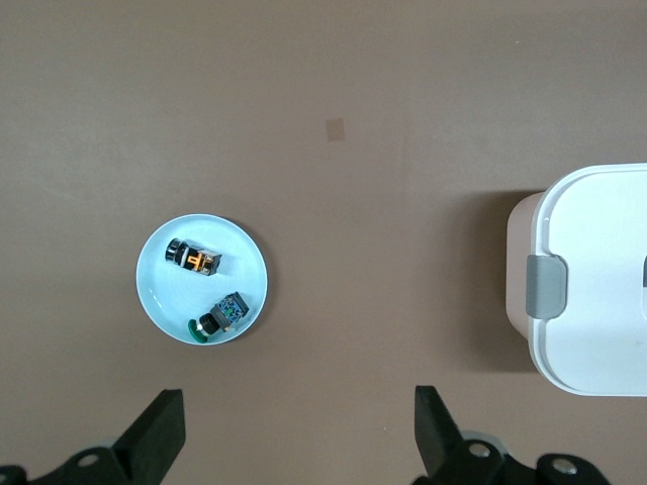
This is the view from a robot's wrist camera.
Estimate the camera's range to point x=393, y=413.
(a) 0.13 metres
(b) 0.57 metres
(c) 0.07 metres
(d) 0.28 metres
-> (b) 0.57 metres
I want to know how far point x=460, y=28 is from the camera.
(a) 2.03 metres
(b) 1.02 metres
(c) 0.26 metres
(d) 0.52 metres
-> (d) 0.52 metres
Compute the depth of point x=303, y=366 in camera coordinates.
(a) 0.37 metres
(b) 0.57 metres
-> (b) 0.57 metres
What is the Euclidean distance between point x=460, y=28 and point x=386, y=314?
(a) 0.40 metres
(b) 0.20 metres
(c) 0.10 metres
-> (a) 0.40 metres
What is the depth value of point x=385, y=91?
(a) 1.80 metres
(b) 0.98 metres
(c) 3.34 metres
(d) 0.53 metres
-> (d) 0.53 metres
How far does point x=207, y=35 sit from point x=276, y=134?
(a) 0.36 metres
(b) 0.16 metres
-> (b) 0.16 metres
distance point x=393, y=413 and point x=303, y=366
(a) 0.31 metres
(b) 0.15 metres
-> (b) 0.15 metres
